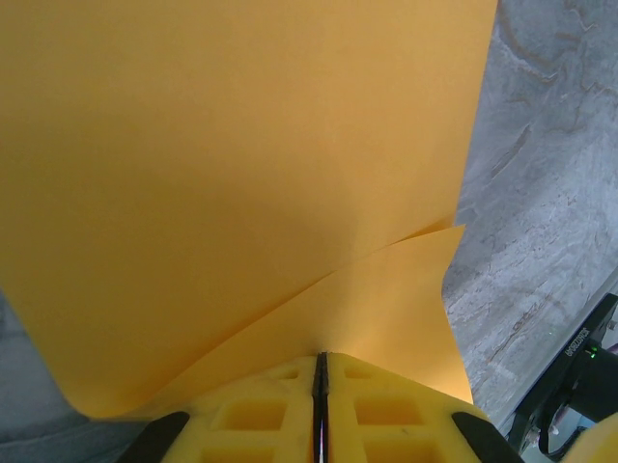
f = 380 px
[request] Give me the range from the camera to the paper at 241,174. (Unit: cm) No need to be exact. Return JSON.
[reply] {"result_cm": 6}
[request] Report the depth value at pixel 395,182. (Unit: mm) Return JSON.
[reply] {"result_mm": 87}
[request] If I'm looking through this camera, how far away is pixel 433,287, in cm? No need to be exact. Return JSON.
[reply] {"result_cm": 12}
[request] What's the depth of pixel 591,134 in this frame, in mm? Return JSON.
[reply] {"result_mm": 170}
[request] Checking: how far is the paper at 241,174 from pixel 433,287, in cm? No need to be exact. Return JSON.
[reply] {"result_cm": 8}
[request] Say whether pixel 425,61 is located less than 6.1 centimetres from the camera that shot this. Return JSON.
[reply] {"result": false}
